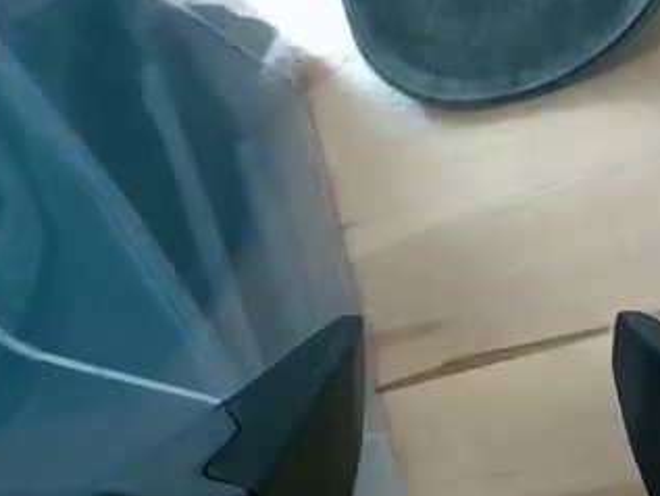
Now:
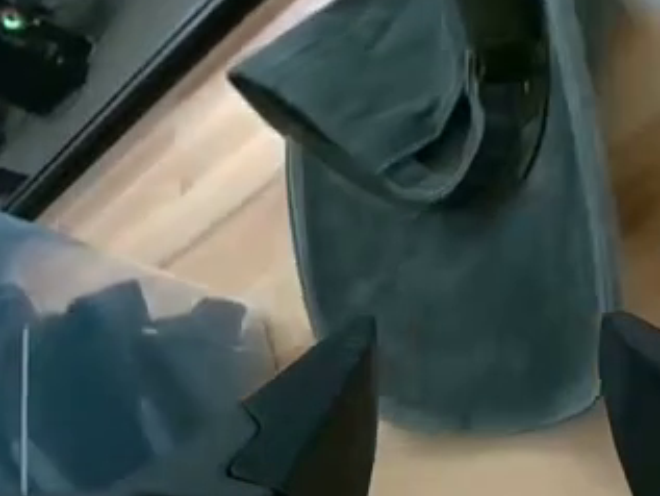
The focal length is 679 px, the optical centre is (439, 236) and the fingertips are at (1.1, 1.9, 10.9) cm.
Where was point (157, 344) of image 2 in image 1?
[169, 18]
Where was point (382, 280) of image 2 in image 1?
out of view
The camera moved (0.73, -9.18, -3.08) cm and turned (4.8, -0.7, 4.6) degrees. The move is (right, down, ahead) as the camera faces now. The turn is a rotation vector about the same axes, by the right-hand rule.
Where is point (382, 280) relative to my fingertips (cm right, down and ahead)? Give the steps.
Same point in image 1: out of view, so can't triangulate
Depth ≈ 25.7 cm
Right of the camera = (x − centre x) × depth / focal length = (382 − 439) × 25.7 / 679 = -2.2 cm
Down from the camera = (y − centre y) × depth / focal length = (280 − 236) × 25.7 / 679 = 1.7 cm
From the fingertips = (right, down, depth) − fingertips = (-2.2, 1.7, 25.7) − (1.1, 1.9, 10.9) = (-3.3, -0.2, 14.8) cm
Between the fingers? no
